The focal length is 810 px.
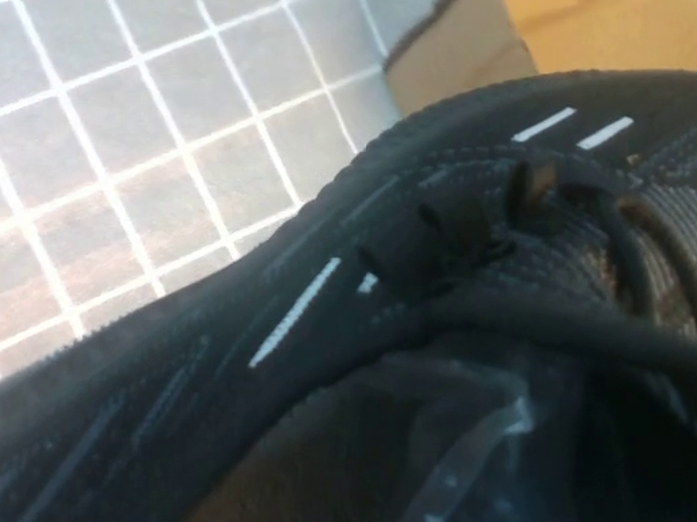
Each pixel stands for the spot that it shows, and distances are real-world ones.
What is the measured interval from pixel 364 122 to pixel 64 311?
0.173 meters

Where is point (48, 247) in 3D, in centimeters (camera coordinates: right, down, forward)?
(-13.6, -0.6, 36.8)

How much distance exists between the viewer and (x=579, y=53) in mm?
452

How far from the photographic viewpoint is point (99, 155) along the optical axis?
0.380m

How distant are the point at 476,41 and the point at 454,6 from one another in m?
0.018

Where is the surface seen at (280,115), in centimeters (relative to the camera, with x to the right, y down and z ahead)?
(-3.4, -7.2, 40.6)

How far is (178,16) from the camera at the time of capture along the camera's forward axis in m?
0.398

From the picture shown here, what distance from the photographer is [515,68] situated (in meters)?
0.310

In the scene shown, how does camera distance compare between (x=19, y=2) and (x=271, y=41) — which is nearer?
(x=19, y=2)

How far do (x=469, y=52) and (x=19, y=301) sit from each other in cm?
22.3

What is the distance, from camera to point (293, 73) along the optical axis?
0.411m

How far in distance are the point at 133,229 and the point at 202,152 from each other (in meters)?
0.050

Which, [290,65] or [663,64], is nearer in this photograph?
[290,65]

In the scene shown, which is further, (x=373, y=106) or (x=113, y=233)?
(x=373, y=106)

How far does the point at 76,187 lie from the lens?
0.375 m

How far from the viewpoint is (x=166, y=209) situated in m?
0.385

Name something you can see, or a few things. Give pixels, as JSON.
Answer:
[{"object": "shoe", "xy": [319, 303]}]

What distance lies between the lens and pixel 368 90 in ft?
1.381
